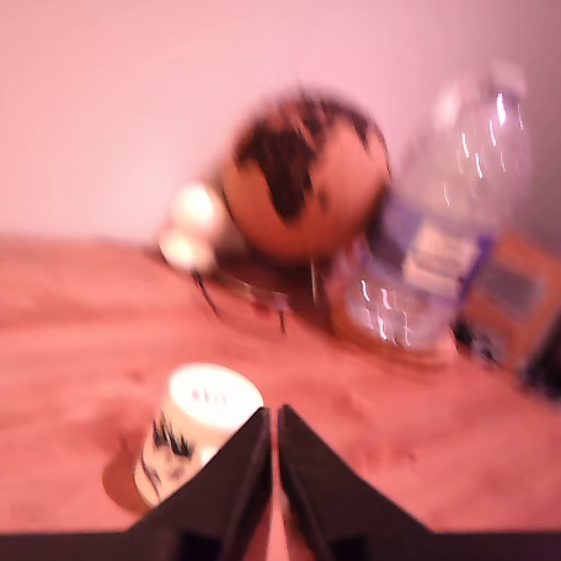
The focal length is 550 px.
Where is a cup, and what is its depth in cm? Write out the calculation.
Pixel: (191, 431)
Endpoints: (133, 476), (233, 371)
Apparent span = sqrt((233 - 133)**2 + (476 - 371)**2) = 145 px
Physical span ~ 10.8 cm
Depth = focal length * physical span / apparent span = 550 * 10.8 / 145 = 41.0 cm
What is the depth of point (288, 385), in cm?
62.1
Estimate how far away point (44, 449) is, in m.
0.415
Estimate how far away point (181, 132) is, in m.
0.804
